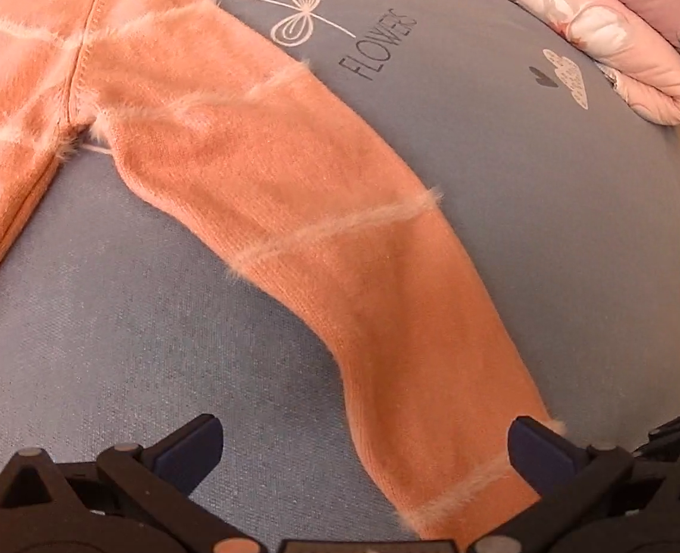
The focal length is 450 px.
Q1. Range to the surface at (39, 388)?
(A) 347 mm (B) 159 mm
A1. B

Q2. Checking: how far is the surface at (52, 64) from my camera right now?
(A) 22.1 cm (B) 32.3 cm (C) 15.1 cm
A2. A

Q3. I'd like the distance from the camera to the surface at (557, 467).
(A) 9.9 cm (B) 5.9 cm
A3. A

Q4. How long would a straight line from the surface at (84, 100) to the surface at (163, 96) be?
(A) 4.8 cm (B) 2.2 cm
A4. A

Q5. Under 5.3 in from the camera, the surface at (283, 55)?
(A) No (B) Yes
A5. A

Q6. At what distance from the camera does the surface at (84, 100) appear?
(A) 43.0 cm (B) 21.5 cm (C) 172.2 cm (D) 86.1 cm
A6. B

